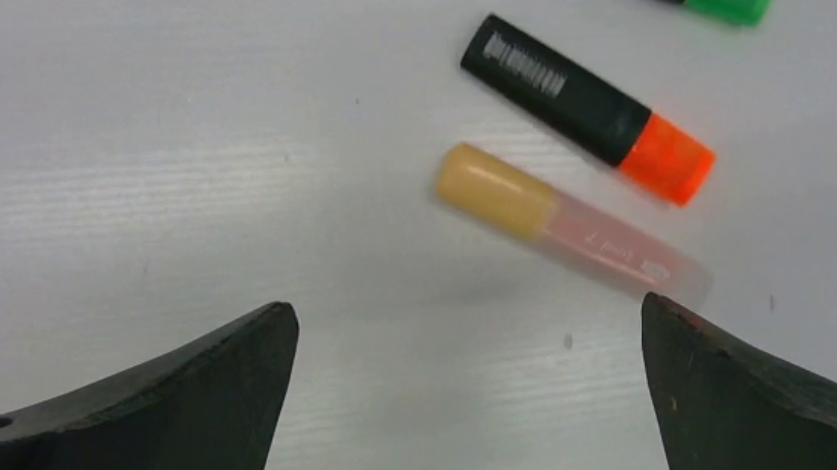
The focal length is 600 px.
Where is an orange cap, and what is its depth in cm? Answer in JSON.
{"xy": [668, 162], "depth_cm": 23.0}
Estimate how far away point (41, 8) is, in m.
0.213
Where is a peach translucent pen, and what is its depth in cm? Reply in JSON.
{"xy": [479, 185], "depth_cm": 22.1}
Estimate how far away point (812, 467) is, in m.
0.071
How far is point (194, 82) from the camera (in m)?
0.221
